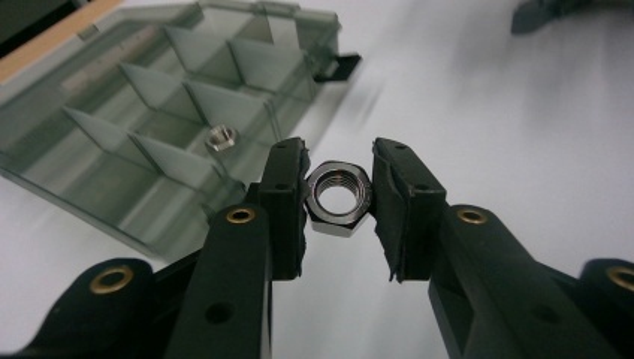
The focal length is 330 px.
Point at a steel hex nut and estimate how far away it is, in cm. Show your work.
Position in the image: (329, 222)
Opposite edges: (331, 234), (343, 162)
Size in the image = √((343 − 331)² + (234 − 162)²) = 73 px
Real size ≈ 2.2 cm
Distance = focal length × real size ÷ size in the image = 330 × 2.2 ÷ 73 = 9.9 cm
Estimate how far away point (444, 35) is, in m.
0.274
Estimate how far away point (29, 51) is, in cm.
38.5
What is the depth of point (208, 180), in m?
0.155
